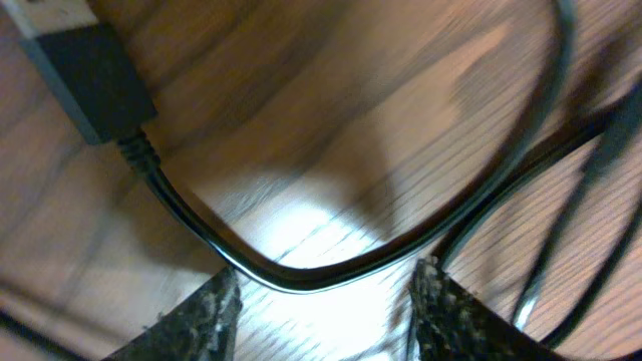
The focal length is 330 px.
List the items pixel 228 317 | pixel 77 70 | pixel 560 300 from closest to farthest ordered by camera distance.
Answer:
pixel 77 70, pixel 228 317, pixel 560 300

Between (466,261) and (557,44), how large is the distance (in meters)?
0.073

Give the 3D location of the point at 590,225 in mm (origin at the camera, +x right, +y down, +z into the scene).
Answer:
(103, 18, 122)

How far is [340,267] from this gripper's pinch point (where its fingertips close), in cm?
1.3

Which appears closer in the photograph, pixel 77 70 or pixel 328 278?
pixel 77 70

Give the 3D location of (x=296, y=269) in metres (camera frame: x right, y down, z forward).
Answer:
(-0.007, 0.028, 0.100)

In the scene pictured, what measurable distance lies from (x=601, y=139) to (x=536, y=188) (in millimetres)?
25

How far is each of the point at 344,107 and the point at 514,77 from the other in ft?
0.165

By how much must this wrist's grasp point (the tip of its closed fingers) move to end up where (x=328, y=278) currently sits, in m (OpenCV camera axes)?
(0.004, -0.003, 0.009)

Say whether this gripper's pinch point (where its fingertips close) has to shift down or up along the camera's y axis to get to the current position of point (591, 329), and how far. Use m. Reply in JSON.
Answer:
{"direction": "down", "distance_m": 0.035}

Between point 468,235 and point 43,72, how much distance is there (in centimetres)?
12.0

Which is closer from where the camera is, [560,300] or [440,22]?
[440,22]

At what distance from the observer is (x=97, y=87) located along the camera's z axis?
6.6cm

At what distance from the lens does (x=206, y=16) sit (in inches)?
2.75

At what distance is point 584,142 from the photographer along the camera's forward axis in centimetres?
10.4

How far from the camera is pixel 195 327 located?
6.5 cm

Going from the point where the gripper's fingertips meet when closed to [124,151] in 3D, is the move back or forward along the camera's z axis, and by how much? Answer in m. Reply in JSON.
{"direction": "back", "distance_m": 0.021}

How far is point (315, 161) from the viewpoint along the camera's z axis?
3.48 inches

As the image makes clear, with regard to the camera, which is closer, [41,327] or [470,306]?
[470,306]

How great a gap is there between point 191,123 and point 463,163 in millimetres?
78

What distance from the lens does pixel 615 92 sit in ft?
0.330

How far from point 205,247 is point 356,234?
0.146ft

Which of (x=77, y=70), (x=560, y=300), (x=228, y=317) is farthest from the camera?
(x=560, y=300)

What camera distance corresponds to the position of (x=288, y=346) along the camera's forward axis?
0.113 m

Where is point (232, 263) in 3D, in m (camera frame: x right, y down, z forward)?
(-0.024, 0.024, 0.092)

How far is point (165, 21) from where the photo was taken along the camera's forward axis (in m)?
0.069

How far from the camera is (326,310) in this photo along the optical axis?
11.0 cm
